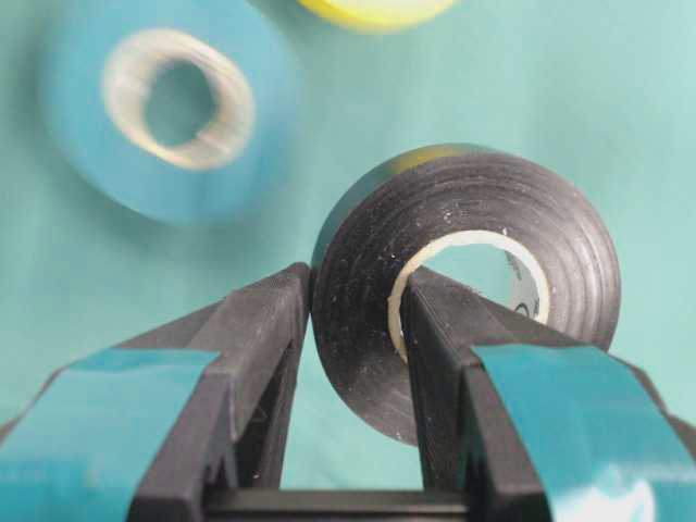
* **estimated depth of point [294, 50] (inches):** 9.2
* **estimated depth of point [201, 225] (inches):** 9.2
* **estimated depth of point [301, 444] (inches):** 9.7
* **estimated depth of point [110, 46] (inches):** 8.5
